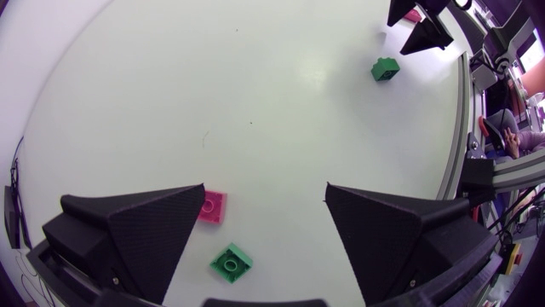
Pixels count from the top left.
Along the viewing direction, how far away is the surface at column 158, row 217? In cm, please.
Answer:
6.4 centimetres.
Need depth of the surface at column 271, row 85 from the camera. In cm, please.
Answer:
It's roughly 23.5 centimetres from the lens.
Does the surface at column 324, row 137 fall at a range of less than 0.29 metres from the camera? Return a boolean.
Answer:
true
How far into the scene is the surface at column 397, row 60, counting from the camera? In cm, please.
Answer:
Approximately 25.1 centimetres.
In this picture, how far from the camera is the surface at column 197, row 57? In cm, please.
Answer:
Approximately 24.8 centimetres.
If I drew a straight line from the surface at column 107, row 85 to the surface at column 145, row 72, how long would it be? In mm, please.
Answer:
~86 millimetres
